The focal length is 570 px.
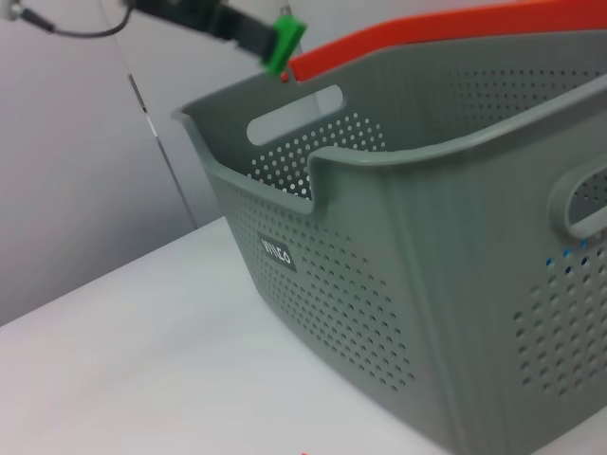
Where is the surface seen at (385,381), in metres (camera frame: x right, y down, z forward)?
(0.046, 0.091, 0.347)

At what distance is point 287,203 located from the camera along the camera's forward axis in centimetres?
32.4

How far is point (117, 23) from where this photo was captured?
2.455 ft

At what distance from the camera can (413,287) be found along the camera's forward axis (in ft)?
0.877

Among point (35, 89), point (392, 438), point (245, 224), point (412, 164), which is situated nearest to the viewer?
point (412, 164)

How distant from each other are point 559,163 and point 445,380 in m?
0.119

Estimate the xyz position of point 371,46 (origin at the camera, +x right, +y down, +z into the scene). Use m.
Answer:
(0.062, -0.183, 0.574)

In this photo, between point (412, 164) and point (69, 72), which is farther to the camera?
point (69, 72)

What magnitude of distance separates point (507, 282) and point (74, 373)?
17.22 inches

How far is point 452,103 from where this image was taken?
1.815 feet

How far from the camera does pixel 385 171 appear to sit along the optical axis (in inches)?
9.25

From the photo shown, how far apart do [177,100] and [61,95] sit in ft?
0.487

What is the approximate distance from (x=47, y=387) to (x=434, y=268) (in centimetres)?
43.5

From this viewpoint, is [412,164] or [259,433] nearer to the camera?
[412,164]

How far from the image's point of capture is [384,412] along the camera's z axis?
380 mm

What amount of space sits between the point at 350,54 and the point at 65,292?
0.546 m

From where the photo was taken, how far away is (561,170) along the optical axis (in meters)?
0.247

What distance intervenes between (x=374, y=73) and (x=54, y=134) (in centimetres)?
44.1

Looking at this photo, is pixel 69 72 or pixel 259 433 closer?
pixel 259 433

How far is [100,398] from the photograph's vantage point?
1.634ft

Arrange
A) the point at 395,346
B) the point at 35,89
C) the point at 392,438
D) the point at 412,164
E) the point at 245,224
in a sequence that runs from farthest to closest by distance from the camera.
the point at 35,89 → the point at 245,224 → the point at 392,438 → the point at 395,346 → the point at 412,164

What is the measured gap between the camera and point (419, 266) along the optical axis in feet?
0.845

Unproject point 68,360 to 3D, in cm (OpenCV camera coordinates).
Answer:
(-23.8, 12.9, 57.3)
